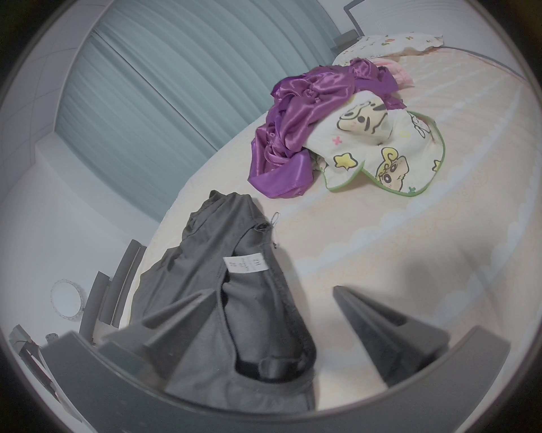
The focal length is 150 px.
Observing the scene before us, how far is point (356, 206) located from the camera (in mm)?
125

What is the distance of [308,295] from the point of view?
0.353 ft

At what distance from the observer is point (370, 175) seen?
0.366ft

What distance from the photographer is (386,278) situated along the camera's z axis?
0.262 ft

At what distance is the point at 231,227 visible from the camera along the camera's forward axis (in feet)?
0.680

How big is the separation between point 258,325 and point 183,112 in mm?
1715

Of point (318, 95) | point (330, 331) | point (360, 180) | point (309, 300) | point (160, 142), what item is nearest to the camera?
point (330, 331)

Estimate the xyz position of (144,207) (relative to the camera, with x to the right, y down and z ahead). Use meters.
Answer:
(-1.948, -0.148, 1.812)

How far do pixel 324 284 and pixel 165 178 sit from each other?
2.081 meters

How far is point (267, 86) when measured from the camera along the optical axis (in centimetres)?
105.2

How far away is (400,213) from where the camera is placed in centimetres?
9.5

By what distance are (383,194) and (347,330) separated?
0.383 feet

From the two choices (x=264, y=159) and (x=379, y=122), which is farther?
(x=264, y=159)

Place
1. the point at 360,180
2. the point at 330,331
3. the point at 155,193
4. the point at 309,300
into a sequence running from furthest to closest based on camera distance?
the point at 155,193 > the point at 360,180 > the point at 309,300 > the point at 330,331

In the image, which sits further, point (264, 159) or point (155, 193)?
point (155, 193)

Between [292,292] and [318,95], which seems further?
[318,95]

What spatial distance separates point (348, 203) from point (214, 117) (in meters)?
1.543

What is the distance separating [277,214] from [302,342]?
0.139m

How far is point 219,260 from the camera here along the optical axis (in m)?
0.186

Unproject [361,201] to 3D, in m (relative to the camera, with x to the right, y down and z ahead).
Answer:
(0.086, -0.014, 0.125)

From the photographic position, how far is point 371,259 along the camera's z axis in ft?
0.307

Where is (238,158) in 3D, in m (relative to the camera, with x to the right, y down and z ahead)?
(-0.111, -0.204, 0.487)

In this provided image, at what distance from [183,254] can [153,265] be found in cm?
25.0
